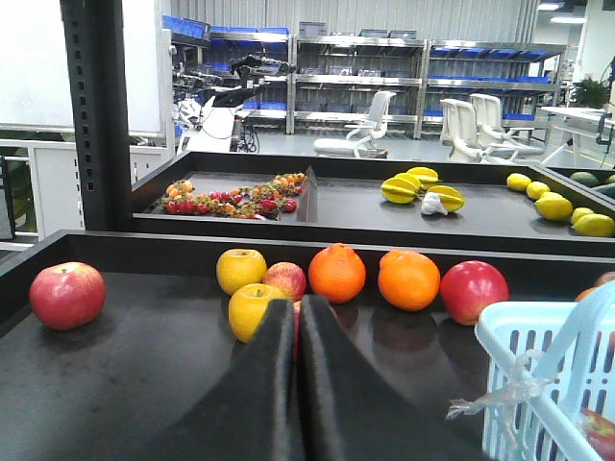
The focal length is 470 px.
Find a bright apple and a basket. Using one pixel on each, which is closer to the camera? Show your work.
Bright apple: pixel (67, 290), depth ≈ 61.5 cm
Basket: pixel (571, 331), depth ≈ 30.9 cm
Comparison: 30.9 < 61.5
Closer: basket
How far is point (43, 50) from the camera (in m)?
1.43
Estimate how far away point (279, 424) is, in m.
0.07
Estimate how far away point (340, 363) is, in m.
0.08
